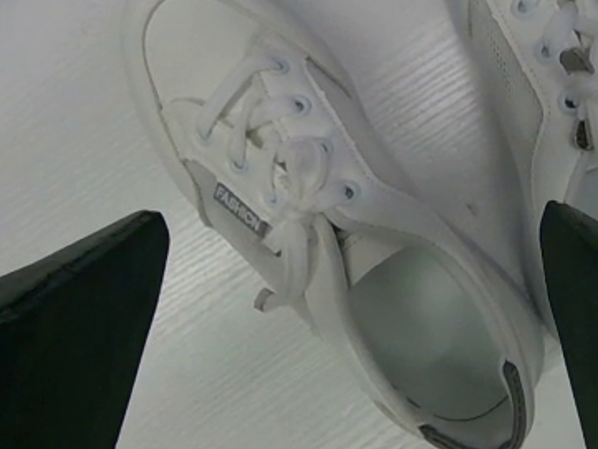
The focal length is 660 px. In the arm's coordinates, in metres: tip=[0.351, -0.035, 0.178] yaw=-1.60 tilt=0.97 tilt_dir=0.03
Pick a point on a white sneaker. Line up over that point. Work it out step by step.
White sneaker: at (259, 128)
Spot straight below the gripper: (382, 214)
Error right in the image ≈ -0.047 m
Error up in the image ≈ 0.033 m
Image right, in the arm's axes = (cos(yaw), sin(yaw)) = (cos(-1.60), sin(-1.60)) = (-0.029, -1.000)
Image up, in the arm's axes = (-sin(yaw), cos(yaw)) = (1.000, -0.029)
Move = error right × image right + error up × image up = -0.047 × (-0.029, -1.000) + 0.033 × (1.000, -0.029) = (0.034, 0.046) m
Target = tip + move = (0.351, -0.035) + (0.034, 0.046) = (0.385, 0.011) m
Distance to move = √(0.034² + 0.046²) = 0.057 m
Lined up to begin with (within 0.02 m)? 0.057 ≥ 0.02, so no
